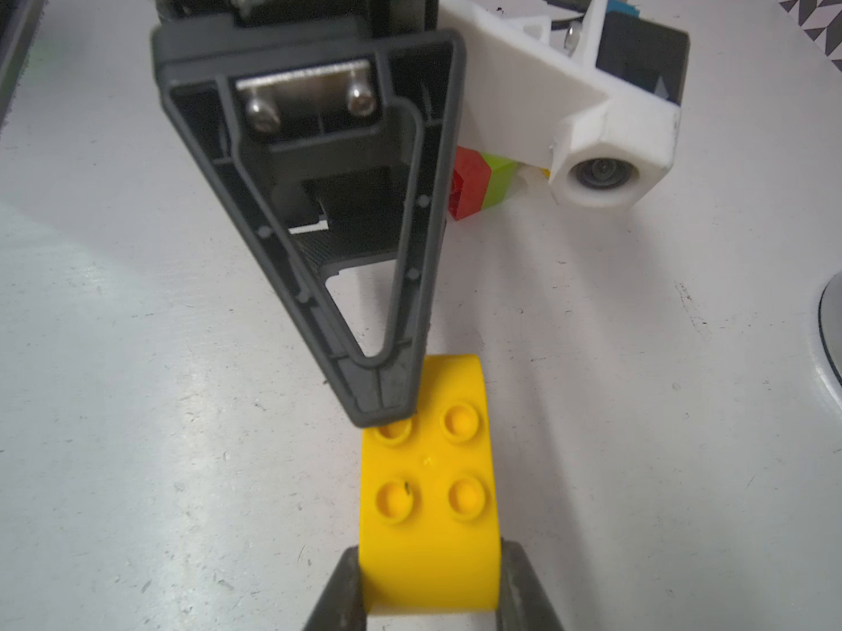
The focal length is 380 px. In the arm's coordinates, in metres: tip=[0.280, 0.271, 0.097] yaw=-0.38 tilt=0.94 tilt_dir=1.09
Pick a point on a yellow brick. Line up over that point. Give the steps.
Yellow brick: pixel (430, 501)
Going straight down, the gripper lands at: (417, 561)
Offset right in the image ≈ 0.001 m
Offset up in the image ≈ 0.012 m
Image right, in the arm's axes = (cos(yaw), sin(yaw)) = (cos(-0.38), sin(-0.38)) = (0.929, -0.371)
Image up, in the arm's axes = (-sin(yaw), cos(yaw)) = (0.371, 0.929)
Move = offset right × image right + offset up × image up = 0.001 × (0.929, -0.371) + 0.012 × (0.371, 0.929) = (0.005, 0.011) m
Target = tip + move = (0.280, 0.271) + (0.005, 0.011) = (0.285, 0.282) m
Distance to move = √(0.005² + 0.011²) = 0.012 m
Already lined up (within 0.02 m)? 0.012 < 0.02, so yes
